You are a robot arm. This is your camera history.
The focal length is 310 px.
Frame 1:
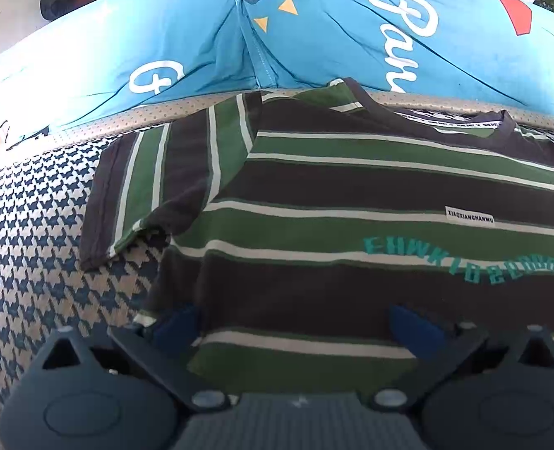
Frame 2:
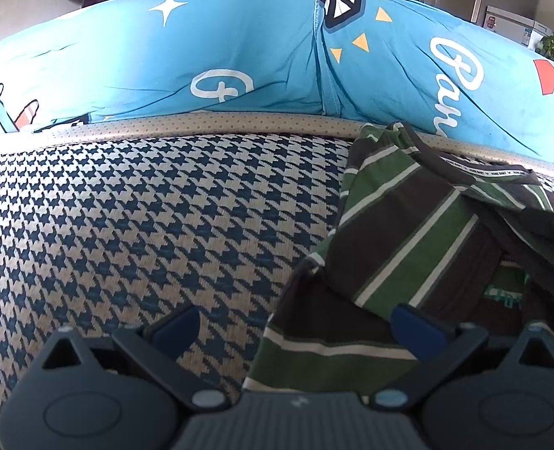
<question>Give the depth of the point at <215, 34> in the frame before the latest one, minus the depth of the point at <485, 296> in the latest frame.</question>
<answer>0.100m.</answer>
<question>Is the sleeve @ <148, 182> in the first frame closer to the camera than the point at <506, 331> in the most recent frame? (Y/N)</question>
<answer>N.</answer>
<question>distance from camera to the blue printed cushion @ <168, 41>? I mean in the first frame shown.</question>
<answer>0.300m.</answer>
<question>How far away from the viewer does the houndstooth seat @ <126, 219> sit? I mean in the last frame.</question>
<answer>0.245m.</answer>
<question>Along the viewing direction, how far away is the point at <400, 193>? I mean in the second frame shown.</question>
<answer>0.258m.</answer>
